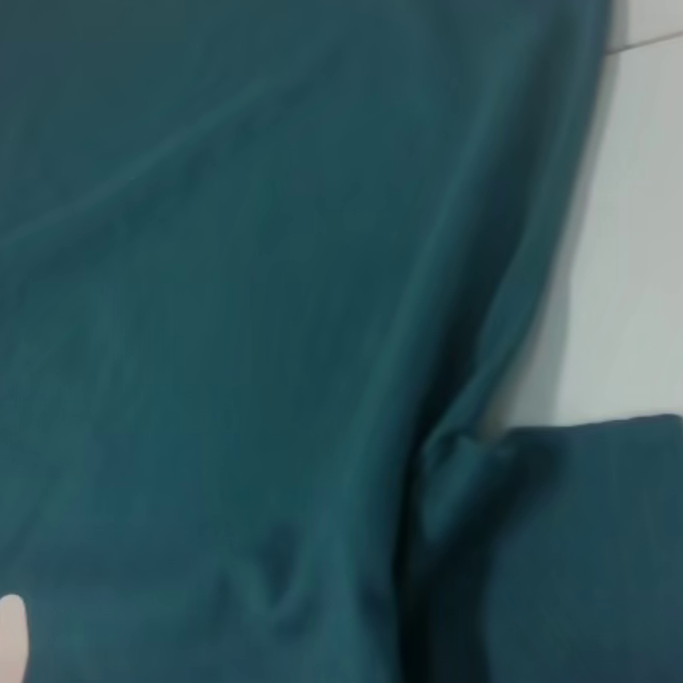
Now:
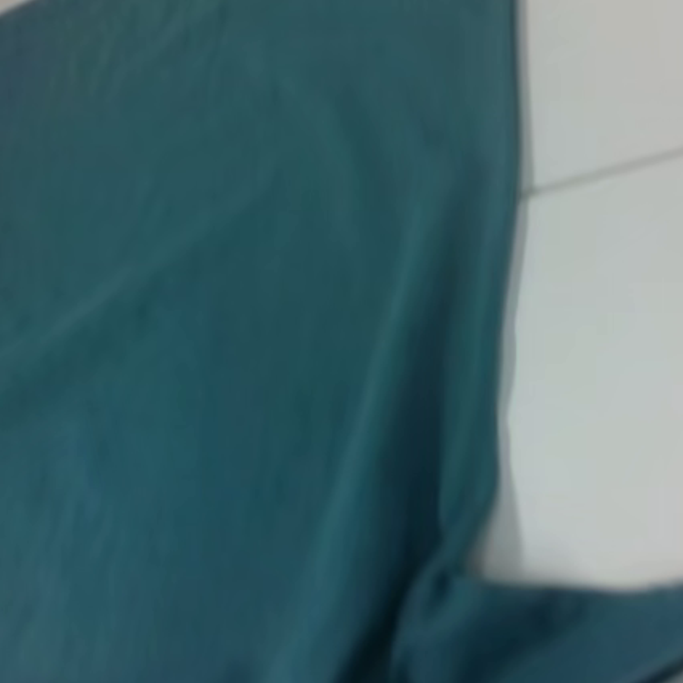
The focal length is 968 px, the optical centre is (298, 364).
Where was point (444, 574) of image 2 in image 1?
[511, 434]
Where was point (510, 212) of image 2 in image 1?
[598, 65]
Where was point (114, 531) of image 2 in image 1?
[148, 395]
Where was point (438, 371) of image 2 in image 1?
[511, 229]
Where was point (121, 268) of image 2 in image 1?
[164, 136]
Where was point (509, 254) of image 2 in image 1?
[595, 108]
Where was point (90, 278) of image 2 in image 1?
[131, 146]
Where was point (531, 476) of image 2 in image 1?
[613, 336]
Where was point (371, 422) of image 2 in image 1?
[434, 280]
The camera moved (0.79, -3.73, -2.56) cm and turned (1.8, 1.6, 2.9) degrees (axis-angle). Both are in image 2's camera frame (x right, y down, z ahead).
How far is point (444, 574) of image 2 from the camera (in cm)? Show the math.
Same point in image 1: (511, 434)
Lens distortion: small
Corrected for the turn = (511, 434) rotated by (-1.8, -1.6, -2.9) degrees = (487, 454)
Disparity in y = 454 − 574 = -120 px
Pixels from centre = 454 − 364 = 90 px
Depth = (focal length × move down − pixels from centre × move ahead) ÷ disparity = (968 × (-3.73) − 90 × (-2.56)) ÷ (-120) = (-3610.64 − (-230.4)) ÷ (-120) = -3380.24 ÷ (-120) = 28.2 cm
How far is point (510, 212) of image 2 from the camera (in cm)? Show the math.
Same point in image 1: (598, 65)
Lens distortion: small
Corrected for the turn = (598, 65) rotated by (-1.8, -1.6, -2.9) degrees = (552, 86)
Disparity in y = 86 − 212 = -126 px
Pixels from centre = 86 − 364 = -278 px
Depth = (focal length × move down − pixels from centre × move ahead) ÷ disparity = (968 × (-3.73) − (-278) × (-2.56)) ÷ (-126) = (-3610.64 − 711.68) ÷ (-126) = -4322.32 ÷ (-126) = 34.3 cm
